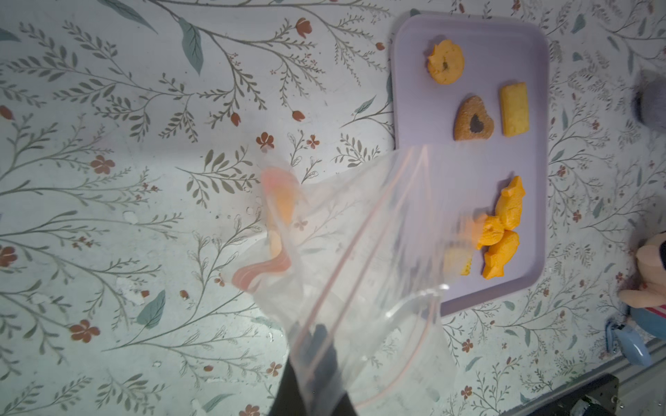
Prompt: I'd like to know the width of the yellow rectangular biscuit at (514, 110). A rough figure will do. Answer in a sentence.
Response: I'd put it at 34 millimetres.

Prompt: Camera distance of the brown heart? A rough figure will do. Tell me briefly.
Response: Looks like 260 millimetres.

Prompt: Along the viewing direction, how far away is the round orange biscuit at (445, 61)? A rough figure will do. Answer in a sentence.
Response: The depth is 240 millimetres.

